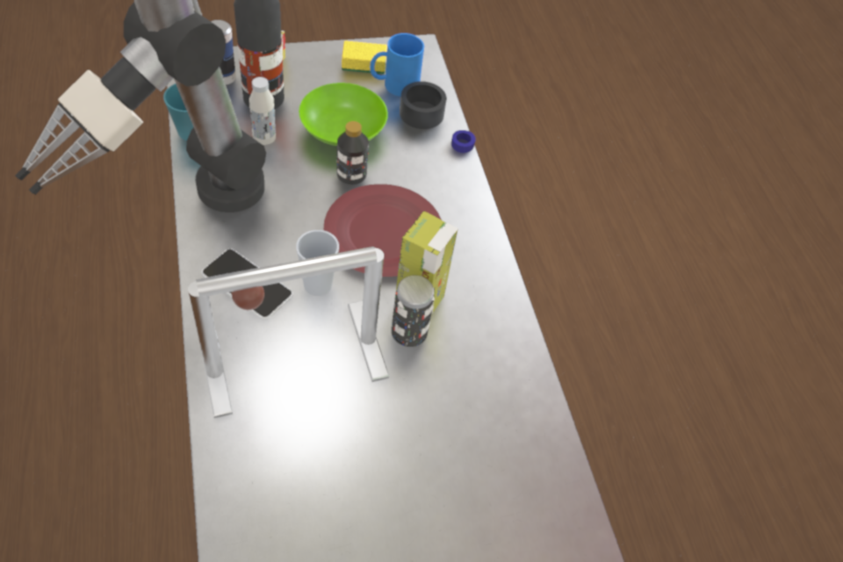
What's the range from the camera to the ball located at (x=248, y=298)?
120 centimeters
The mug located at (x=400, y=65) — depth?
176 centimeters
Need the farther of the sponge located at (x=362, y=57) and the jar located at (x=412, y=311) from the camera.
the sponge
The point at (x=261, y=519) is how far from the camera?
124 centimeters
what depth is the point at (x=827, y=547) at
224 centimeters
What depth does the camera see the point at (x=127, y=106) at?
119 centimeters
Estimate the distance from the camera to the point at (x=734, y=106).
331 centimeters
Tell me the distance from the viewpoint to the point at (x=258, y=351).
141 centimeters
